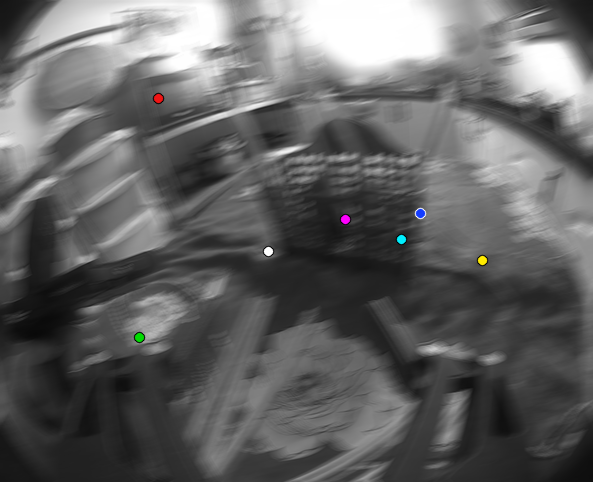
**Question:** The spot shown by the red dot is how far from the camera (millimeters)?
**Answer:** 677 millimeters

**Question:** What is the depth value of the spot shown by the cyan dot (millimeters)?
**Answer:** 214 millimeters

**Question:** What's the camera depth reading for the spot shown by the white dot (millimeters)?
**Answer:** 316 millimeters

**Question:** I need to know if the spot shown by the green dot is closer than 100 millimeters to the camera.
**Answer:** no

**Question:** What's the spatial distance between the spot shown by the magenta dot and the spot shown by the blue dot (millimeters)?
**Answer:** 166 millimeters

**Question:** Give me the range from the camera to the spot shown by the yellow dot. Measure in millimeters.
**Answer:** 200 millimeters

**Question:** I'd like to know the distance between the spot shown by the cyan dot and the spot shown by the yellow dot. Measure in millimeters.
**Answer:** 116 millimeters

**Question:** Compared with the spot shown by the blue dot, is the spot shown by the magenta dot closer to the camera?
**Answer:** yes

